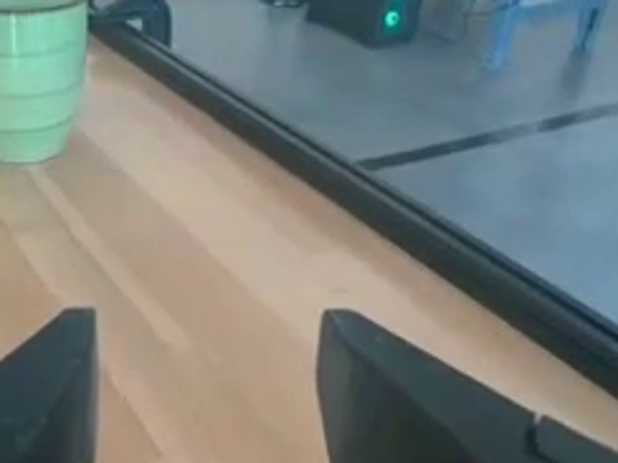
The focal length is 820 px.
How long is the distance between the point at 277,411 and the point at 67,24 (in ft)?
0.881

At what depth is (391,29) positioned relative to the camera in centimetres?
364.6

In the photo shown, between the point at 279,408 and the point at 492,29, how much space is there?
336.8cm

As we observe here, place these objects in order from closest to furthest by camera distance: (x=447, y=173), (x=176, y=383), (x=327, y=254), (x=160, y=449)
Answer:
(x=160, y=449)
(x=176, y=383)
(x=327, y=254)
(x=447, y=173)

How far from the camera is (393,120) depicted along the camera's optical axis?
295.9 centimetres

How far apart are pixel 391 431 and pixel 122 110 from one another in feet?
1.830

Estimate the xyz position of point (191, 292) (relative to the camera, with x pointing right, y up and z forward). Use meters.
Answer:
(-0.060, -0.031, 0.412)

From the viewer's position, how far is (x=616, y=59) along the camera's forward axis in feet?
12.473

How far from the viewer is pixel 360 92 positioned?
3.179 metres

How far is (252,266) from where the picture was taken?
44.2 centimetres

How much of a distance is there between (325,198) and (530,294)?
5.52 inches

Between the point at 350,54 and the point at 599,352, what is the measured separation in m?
3.259

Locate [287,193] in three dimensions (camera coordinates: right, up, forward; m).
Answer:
(-0.016, 0.024, 0.522)

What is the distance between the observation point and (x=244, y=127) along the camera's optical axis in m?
0.593

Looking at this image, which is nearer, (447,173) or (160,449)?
(160,449)

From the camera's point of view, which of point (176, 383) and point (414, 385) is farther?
point (176, 383)

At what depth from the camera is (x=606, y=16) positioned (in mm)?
4188

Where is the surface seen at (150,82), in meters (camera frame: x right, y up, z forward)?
(-0.130, 0.123, 0.665)

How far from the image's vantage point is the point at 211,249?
0.452 meters

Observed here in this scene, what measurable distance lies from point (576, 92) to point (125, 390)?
3.328m

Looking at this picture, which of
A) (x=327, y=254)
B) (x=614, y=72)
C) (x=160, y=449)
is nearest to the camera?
(x=160, y=449)

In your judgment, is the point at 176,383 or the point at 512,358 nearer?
the point at 176,383

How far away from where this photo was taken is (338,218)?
501 millimetres
